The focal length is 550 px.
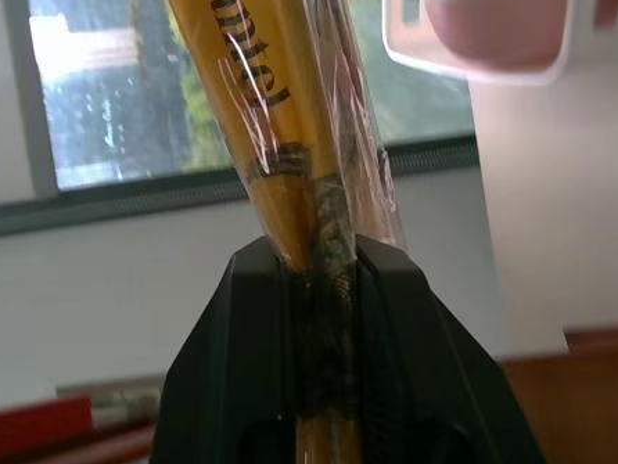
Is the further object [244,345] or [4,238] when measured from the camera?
[4,238]

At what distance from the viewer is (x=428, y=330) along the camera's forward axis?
71mm

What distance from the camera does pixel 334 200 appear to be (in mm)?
79

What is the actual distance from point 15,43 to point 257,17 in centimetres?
80.8

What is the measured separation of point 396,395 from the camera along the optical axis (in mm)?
65

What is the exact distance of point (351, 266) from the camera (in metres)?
0.08

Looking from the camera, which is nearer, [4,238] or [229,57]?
[229,57]

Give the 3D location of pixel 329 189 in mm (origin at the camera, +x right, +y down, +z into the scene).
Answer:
(3, -6, 78)

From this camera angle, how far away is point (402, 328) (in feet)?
0.23

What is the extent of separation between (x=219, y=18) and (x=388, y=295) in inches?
1.70

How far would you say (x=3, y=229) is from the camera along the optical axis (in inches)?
29.72

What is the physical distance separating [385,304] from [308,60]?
34 millimetres

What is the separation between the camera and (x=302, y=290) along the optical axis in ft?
0.26

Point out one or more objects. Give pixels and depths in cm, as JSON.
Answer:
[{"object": "yellow-orange book", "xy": [247, 49], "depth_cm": 7.2}]

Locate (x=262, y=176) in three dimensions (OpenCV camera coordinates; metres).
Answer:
(-0.007, -0.008, 0.076)

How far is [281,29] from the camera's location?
0.236 ft
